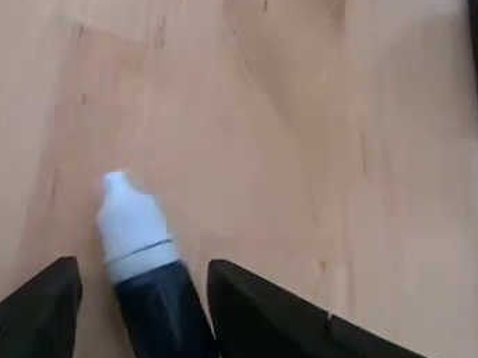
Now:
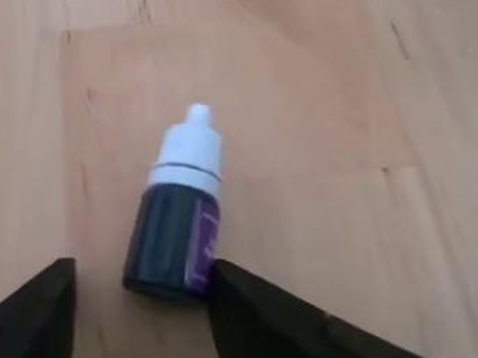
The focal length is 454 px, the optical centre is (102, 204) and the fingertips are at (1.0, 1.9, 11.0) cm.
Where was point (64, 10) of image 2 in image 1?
[84, 3]
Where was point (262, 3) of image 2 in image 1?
[264, 72]
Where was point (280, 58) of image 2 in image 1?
[263, 129]
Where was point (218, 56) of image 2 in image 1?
[212, 107]
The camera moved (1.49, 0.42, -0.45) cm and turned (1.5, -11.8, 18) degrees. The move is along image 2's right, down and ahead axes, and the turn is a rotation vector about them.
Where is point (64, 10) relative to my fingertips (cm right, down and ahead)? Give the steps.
Match in image 1: (84, 3)
Lens distortion: small
With the camera's turn undone = (84, 3) rotated by (-1.5, 11.8, -18) degrees = (117, 18)
Disparity in x = 117 − 64 = 53 px
Pixels from centre = 117 − 102 = 15 px
Depth = (focal length × move right − pixels from centre × move ahead) ÷ disparity = (454 × 1.49 − 15 × (-0.45)) ÷ 53 = (676.46 − (-6.75)) ÷ 53 = 683.21 ÷ 53 = 12.9 cm
Right of the camera = (x − centre x) × depth ÷ focal length = (64 − 102) × 12.9 ÷ 454 = -1.1 cm
Down from the camera = (y − centre y) × depth ÷ focal length = (10 − 204) × 12.9 ÷ 454 = -5.5 cm
Offset = (right, down, depth) − fingertips = (-1.1, -5.5, 12.9) − (1.0, 1.9, 11.0) = (-2.1, -7.4, 1.9) cm
Between the fingers? no
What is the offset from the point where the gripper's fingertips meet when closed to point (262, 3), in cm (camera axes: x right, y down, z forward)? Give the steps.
Match in image 1: (264, 72)
Lens distortion: small
With the camera's turn undone = (264, 72) rotated by (-1.5, 11.8, -18) degrees = (322, 11)
Disparity in x = 322 − 262 = 60 px
Pixels from centre = 322 − 102 = 220 px
Depth = (focal length × move right − pixels from centre × move ahead) ÷ disparity = (454 × 1.49 − 220 × (-0.45)) ÷ 60 = (676.46 − (-99)) ÷ 60 = 775.46 ÷ 60 = 12.9 cm
Right of the camera = (x − centre x) × depth ÷ focal length = (262 − 102) × 12.9 ÷ 454 = 4.5 cm
Down from the camera = (y − centre y) × depth ÷ focal length = (3 − 204) × 12.9 ÷ 454 = -5.7 cm
Offset = (right, down, depth) − fingertips = (4.5, -5.7, 12.9) − (1.0, 1.9, 11.0) = (3.5, -7.6, 1.9) cm
Between the fingers? no
